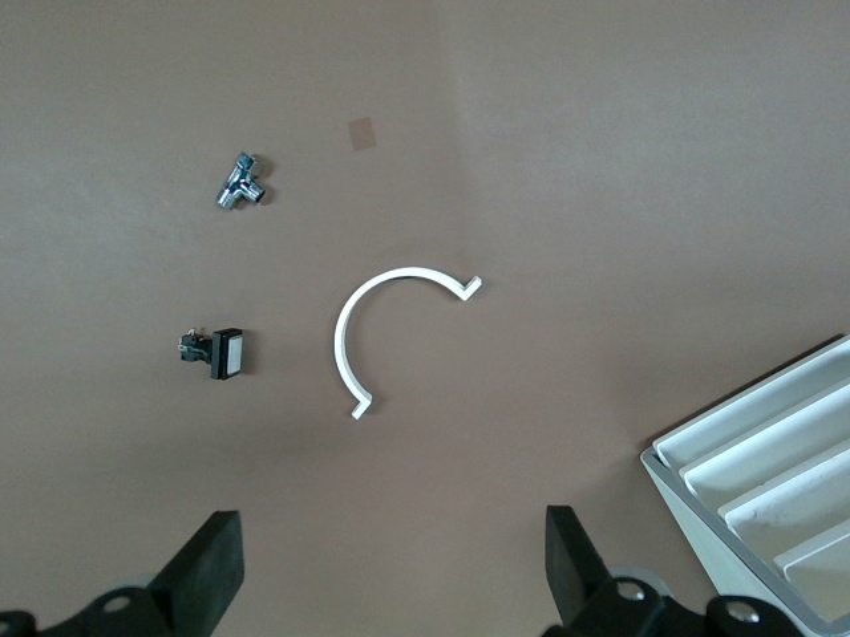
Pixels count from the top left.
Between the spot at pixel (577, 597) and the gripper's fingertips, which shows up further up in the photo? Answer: The gripper's fingertips.
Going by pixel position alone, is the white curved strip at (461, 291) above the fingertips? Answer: Yes.
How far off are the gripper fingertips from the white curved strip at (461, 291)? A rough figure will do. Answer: 15 in.
